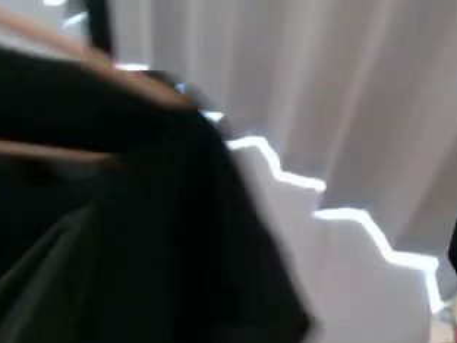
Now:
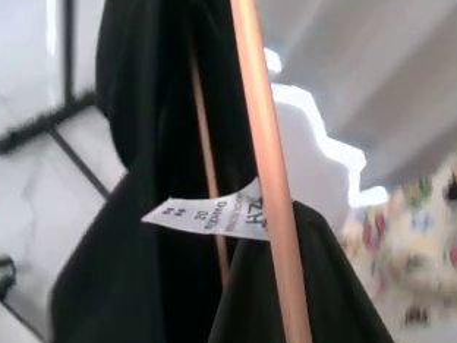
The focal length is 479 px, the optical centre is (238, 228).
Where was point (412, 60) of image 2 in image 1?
out of view
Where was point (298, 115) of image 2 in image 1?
[355, 230]
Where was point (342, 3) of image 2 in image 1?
[370, 114]
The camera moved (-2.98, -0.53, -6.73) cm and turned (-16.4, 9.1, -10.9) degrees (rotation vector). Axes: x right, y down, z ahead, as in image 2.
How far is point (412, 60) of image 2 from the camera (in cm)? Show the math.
In image 1: out of view, so can't triangulate
Depth by eye ≈ 114.0 cm
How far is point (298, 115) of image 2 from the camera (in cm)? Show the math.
In image 1: (355, 230)
Lens distortion: small
Without the rotation = (355, 230) rotated by (16.4, -9.1, 10.9) degrees = (290, 107)
Disparity in x = 290 − 298 = -8 px, too small to triangulate
Depth by eye ≈ 150.5 cm
